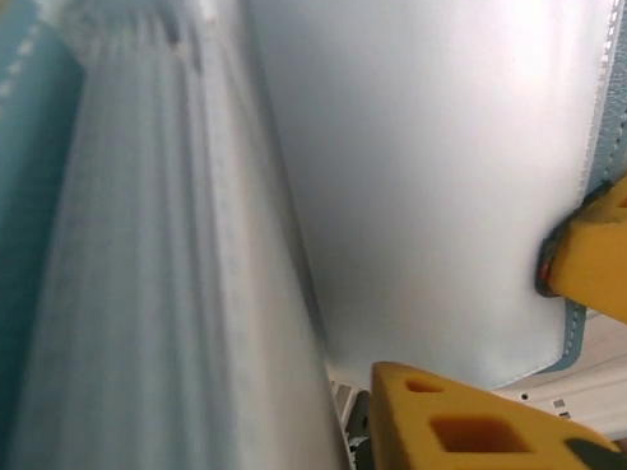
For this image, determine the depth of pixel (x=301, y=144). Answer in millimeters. About 79 millimeters from the camera.
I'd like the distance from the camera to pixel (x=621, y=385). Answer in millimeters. Somewhere near 420 millimeters.
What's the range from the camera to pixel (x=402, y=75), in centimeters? It's roughly 7.3 centimeters from the lens.
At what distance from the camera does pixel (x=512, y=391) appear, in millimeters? The camera is 438 millimeters from pixel (x=512, y=391).
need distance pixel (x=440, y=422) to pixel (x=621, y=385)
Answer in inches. I'd say 17.0 inches.
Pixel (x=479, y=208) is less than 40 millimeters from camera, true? no
